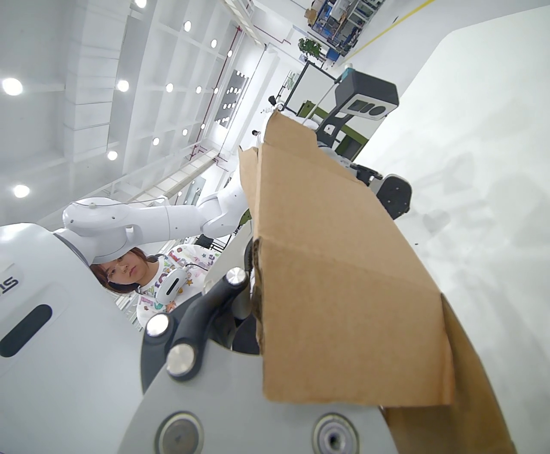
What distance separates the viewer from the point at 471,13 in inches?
36.84

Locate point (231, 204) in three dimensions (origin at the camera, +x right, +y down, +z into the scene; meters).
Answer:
(-0.104, -0.025, 0.505)

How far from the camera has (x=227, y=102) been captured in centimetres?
543.9

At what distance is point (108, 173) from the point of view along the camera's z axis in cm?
436.9

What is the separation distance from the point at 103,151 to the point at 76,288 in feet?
17.235

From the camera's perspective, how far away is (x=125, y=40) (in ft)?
11.643

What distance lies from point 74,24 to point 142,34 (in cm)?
113.5

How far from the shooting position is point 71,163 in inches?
140.75

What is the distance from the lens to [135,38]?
11.592ft

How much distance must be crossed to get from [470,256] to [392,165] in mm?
236

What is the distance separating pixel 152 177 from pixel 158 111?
1.667 metres

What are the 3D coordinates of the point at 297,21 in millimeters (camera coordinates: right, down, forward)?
(397, -3172, 3205)

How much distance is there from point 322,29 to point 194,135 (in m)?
4.453

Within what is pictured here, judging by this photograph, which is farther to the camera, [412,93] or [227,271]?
[412,93]

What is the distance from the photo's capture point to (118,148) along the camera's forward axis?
14.313 feet

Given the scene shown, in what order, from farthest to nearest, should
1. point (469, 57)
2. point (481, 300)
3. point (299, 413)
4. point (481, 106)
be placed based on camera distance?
1. point (469, 57)
2. point (481, 106)
3. point (481, 300)
4. point (299, 413)

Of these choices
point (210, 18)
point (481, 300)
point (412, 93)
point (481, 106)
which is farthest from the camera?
point (210, 18)

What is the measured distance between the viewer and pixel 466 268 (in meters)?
0.194

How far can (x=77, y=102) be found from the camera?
328.6 centimetres

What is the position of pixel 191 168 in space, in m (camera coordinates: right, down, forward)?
(-2.342, -1.303, 5.781)

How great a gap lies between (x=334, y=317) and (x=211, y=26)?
6.477 m

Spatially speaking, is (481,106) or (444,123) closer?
(481,106)

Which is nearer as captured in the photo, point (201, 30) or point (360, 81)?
point (360, 81)
